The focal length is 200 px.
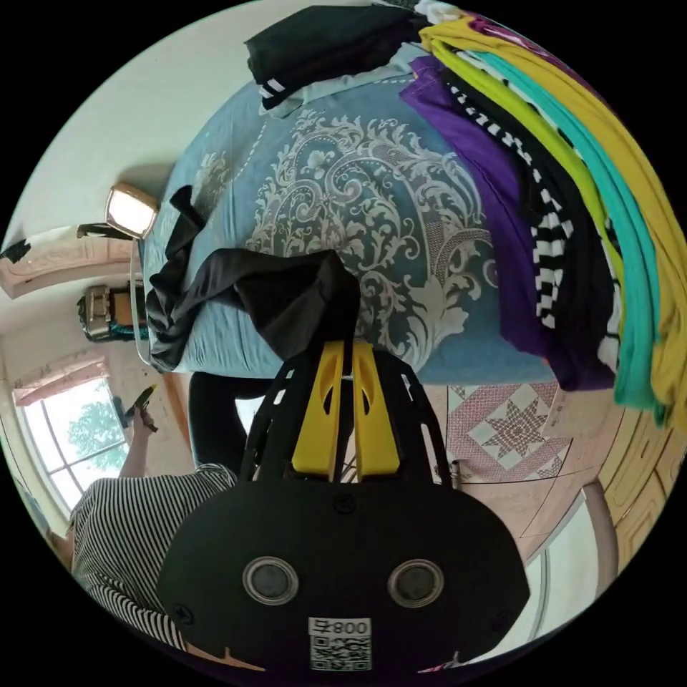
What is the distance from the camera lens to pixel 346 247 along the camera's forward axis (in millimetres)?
214

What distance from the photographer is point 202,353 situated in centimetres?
42.5

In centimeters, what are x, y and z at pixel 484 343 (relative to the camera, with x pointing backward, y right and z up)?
(-16.7, 13.3, 0.6)

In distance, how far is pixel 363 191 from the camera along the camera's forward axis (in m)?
0.19

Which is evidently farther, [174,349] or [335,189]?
[174,349]

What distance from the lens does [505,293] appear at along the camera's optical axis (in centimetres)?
12.9

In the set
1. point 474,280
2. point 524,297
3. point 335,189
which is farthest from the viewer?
point 335,189

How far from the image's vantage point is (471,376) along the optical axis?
0.19 m

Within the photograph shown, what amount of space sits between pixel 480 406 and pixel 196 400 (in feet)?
3.13

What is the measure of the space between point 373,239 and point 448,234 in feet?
0.26

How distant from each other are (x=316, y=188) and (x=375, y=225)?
0.11 metres

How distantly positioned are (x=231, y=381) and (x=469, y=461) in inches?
38.50

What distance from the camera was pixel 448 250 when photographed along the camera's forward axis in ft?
0.54

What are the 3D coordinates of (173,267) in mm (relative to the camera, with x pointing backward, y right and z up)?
(-439, -522, 248)

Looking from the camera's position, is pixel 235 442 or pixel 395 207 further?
pixel 235 442

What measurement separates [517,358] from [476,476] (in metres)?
0.86

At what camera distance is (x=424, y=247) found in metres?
0.18

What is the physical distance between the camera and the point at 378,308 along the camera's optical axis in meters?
0.21

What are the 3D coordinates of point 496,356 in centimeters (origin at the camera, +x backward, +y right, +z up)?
(-16.6, 14.8, -0.6)

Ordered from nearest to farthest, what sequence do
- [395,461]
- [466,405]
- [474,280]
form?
1. [395,461]
2. [474,280]
3. [466,405]

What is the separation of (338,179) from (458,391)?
2.364 ft

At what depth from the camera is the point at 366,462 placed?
2.40 inches
